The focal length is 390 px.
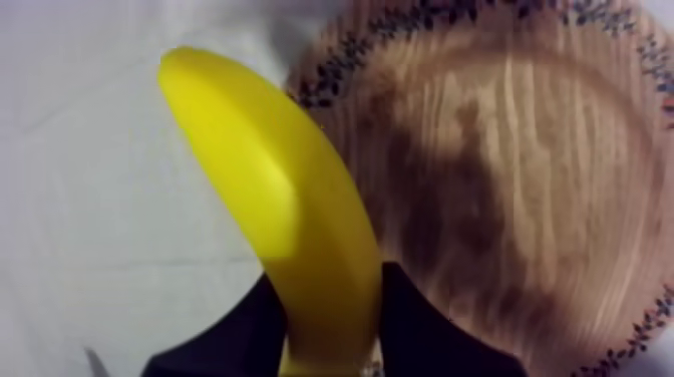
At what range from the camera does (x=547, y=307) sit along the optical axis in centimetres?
22.7

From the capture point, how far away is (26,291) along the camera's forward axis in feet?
1.353

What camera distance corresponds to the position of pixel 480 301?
239 mm

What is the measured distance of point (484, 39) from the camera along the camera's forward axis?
18.6cm

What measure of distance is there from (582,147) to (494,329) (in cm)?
13.4

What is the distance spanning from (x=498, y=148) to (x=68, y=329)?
0.540 meters

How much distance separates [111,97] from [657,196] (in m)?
0.397

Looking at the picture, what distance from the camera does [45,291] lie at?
0.390 m

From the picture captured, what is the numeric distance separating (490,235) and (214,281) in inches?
8.28

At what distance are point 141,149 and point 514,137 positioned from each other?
0.264m

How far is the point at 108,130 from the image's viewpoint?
0.278 meters

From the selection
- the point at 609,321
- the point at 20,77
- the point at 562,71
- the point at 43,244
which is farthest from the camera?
the point at 43,244

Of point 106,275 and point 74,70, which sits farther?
point 106,275

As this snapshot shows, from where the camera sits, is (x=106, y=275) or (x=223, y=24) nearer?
(x=223, y=24)

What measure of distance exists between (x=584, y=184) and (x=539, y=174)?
0.030m

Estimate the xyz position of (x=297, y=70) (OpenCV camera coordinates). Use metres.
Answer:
(-0.029, -0.069, 0.215)

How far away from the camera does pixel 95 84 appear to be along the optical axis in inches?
10.56

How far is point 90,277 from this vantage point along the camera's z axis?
34.5cm

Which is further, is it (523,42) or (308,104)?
(308,104)

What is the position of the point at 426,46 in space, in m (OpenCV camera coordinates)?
(0.042, -0.077, 0.196)

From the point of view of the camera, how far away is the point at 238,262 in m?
0.280

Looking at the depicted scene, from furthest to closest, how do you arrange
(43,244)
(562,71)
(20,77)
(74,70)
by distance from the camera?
(43,244) > (20,77) > (74,70) > (562,71)

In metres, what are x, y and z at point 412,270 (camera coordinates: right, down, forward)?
(0.042, 0.051, 0.244)
